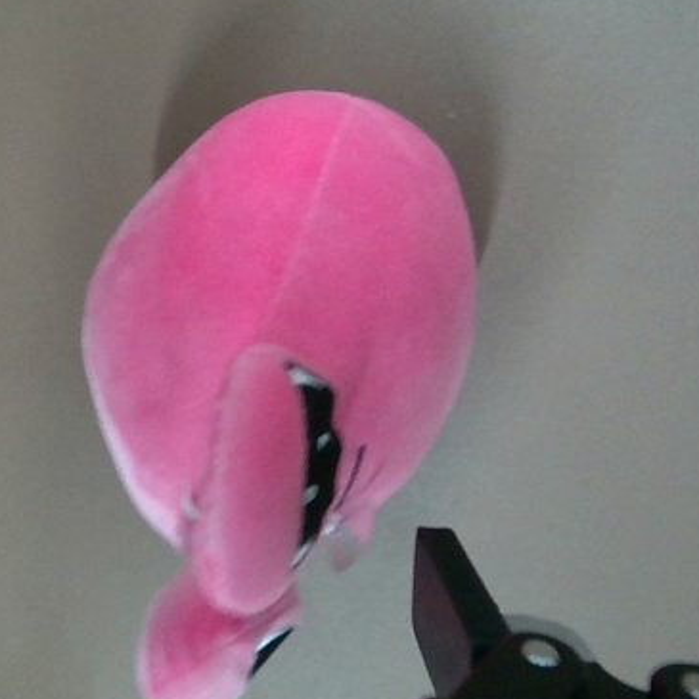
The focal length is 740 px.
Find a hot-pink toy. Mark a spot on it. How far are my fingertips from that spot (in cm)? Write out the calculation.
Where the fingertips would meet: pixel (196, 572), depth: about 16.4 cm
Hot-pink toy: pixel (282, 301), depth: about 19.9 cm
Forward = object depth - fingertip depth = 19.9 - 16.4 = 3.5 cm
Right of the fingertips: about 2.1 cm
Down from the fingertips: about -6.0 cm
Straight-line distance = sqrt(forward^2 + right^2 + down^2) = sqrt(3.5^2 + 2.1^2 + (-6.0)^2) = 7.3 cm
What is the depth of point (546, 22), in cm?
26.2
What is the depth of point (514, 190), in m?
0.29
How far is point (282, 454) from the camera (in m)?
0.17
